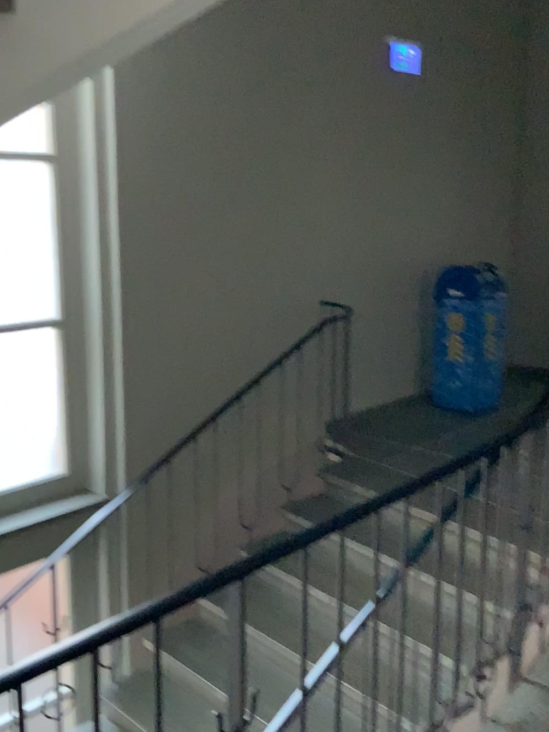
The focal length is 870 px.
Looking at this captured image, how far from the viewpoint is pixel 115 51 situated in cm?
225

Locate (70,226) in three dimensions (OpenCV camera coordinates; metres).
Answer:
(-1.07, -0.73, 4.53)

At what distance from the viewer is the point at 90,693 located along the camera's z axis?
14.4 feet

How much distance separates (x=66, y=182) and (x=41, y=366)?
967 mm

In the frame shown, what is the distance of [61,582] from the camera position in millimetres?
4615

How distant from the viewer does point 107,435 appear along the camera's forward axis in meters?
4.79

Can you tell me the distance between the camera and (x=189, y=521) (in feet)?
16.1

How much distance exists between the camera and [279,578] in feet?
15.4

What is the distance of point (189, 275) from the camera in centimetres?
488

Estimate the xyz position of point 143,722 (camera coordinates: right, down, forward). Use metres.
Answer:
(-0.63, 1.71, 4.22)

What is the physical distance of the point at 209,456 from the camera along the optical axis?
4.86 m

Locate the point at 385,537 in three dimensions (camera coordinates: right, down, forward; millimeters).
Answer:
(586, 907, 4633)

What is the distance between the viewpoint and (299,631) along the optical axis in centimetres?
431
